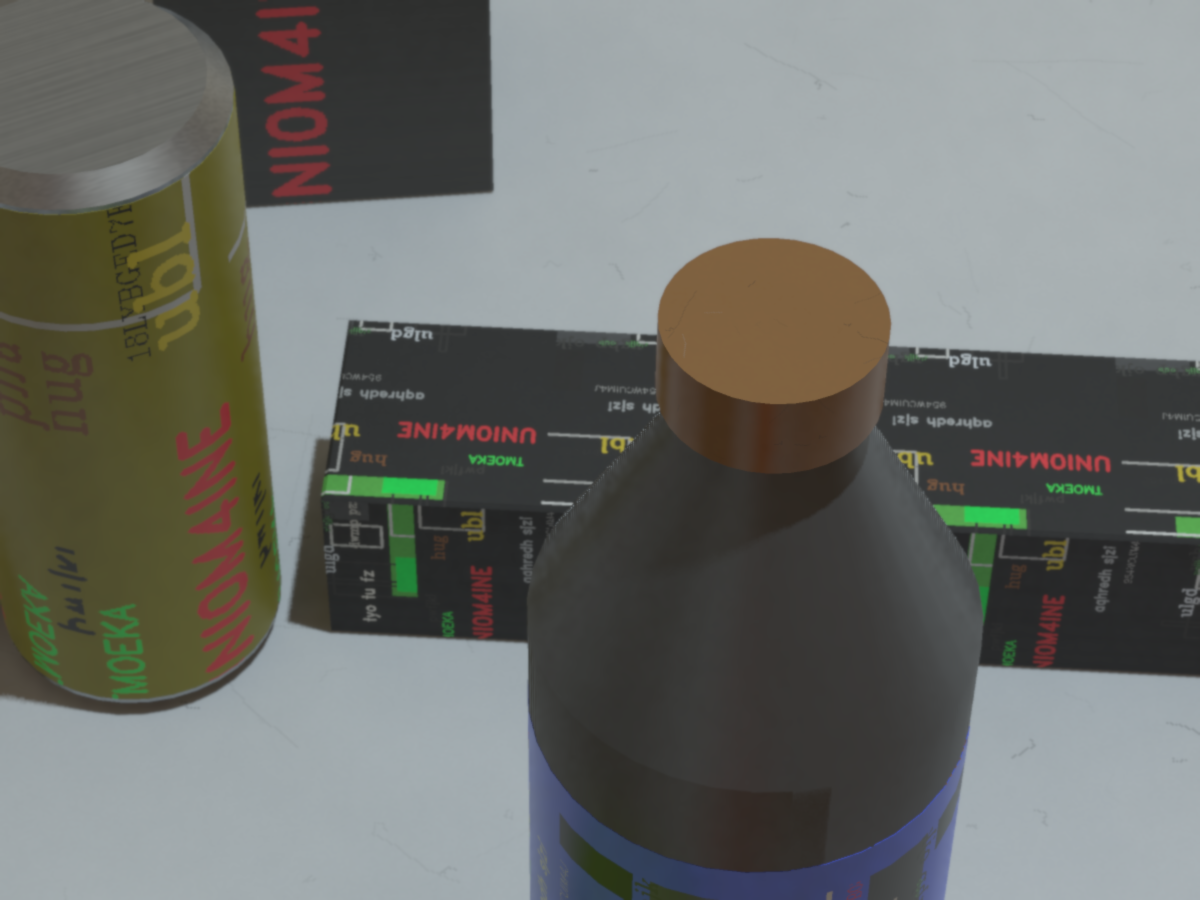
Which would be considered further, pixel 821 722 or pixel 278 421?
pixel 278 421

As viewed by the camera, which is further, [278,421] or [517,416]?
[278,421]

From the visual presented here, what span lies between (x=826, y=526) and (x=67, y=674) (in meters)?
0.224

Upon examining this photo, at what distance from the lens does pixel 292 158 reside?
70.4cm

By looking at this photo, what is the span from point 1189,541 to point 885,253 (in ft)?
0.423

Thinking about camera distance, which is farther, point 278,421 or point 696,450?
point 278,421

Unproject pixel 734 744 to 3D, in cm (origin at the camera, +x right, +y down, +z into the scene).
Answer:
(1.8, 3.9, 44.4)

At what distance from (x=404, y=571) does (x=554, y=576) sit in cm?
16.1

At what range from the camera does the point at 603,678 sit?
450mm

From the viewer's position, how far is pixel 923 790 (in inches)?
18.22

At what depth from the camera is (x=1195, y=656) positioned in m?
0.624

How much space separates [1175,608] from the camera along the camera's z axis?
0.614 m

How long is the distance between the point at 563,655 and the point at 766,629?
3.3 centimetres

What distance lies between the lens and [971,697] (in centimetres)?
46.7

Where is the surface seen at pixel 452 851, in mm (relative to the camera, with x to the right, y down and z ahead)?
(-27, 73, 600)

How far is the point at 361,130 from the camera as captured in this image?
2.297ft

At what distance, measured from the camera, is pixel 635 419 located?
0.619 meters
